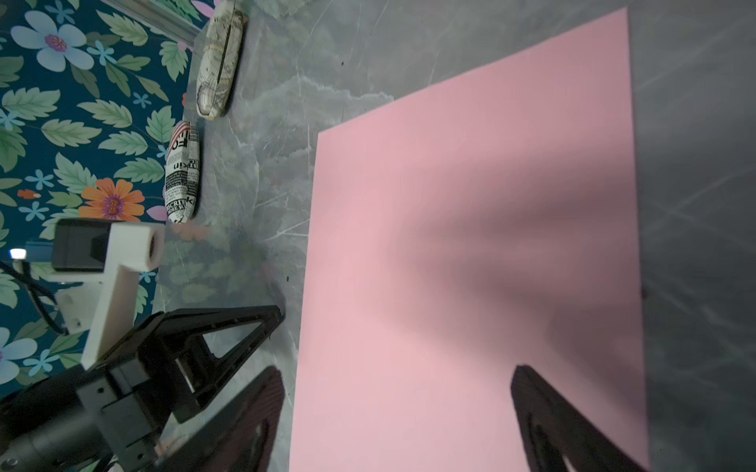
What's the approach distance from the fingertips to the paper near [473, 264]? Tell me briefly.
Roughly 5.3 centimeters.
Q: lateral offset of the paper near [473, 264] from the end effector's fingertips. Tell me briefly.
Just about 4.2 centimeters right.
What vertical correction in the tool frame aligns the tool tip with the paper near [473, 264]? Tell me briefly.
Just 1.2 centimeters up.
